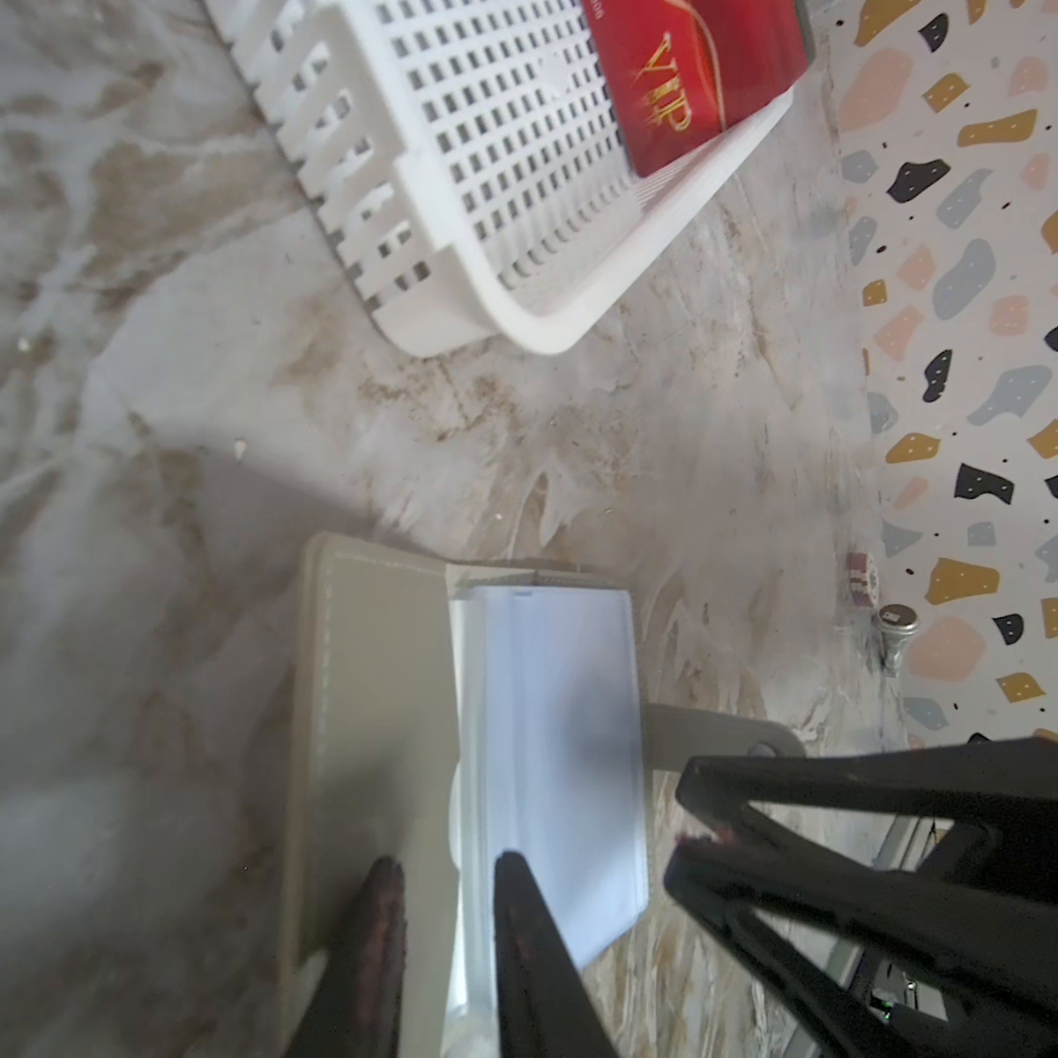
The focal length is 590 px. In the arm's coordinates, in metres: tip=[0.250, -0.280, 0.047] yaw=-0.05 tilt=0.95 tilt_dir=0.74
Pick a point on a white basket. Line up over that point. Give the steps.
White basket: pixel (491, 178)
Going straight down, the gripper lands at: (331, 839)
Gap right in the image ≈ 0.042 m
Gap up in the image ≈ 0.156 m
Image right, in the arm's axes = (cos(yaw), sin(yaw)) = (cos(-0.05), sin(-0.05)) = (0.999, -0.050)
Image up, in the arm's axes = (-sin(yaw), cos(yaw)) = (0.050, 0.999)
Move = gap right × image right + gap up × image up = 0.042 × (0.999, -0.050) + 0.156 × (0.050, 0.999) = (0.050, 0.154) m
Target = tip + move = (0.250, -0.280) + (0.050, 0.154) = (0.300, -0.126) m
Distance to move = √(0.050² + 0.154²) = 0.162 m
Lined up before the move (within 0.02 m)? 0.162 ≥ 0.02, so no
